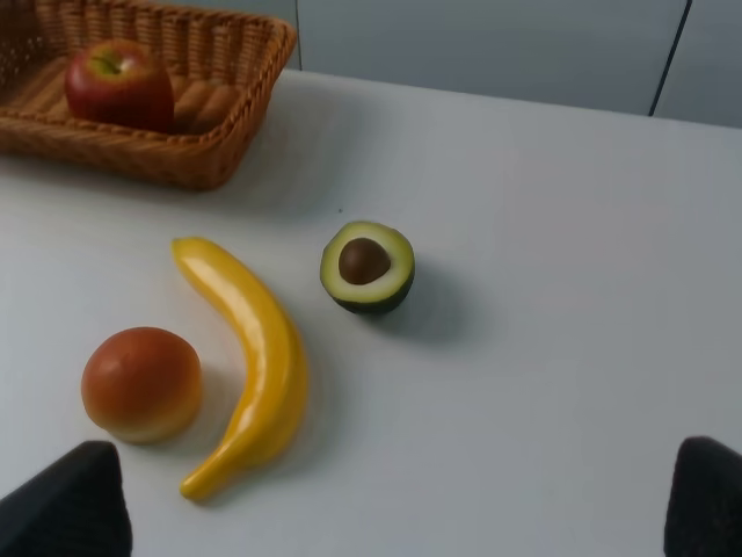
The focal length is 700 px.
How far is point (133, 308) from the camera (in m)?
0.471
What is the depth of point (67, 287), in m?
0.481
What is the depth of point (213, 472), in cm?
38.1
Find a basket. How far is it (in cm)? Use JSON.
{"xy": [174, 163], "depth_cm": 50.4}
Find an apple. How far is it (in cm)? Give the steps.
Position in the image: (118, 82)
Edges: (115, 124), (129, 40)
Span in the image = sqrt((129 - 115)^2 + (124 - 40)^2) = 85 px
Actual span: about 6.7 cm
Distance = focal length * actual span / span in the image = 700 * 6.7 / 85 = 55.2 cm
